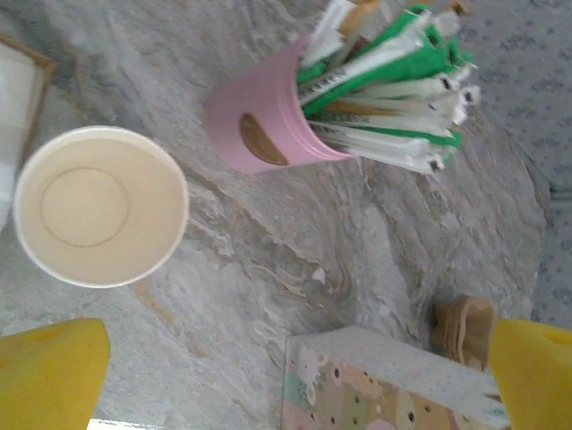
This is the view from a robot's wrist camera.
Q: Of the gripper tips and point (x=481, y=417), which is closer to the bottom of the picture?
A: Point (x=481, y=417) is nearer the bottom of the picture than the gripper tips.
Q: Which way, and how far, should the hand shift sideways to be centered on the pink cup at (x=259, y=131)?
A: 32 millimetres left, roughly.
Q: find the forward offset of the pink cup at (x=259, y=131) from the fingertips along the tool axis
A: That'd be 243 millimetres.
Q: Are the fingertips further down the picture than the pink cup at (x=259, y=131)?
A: Yes.
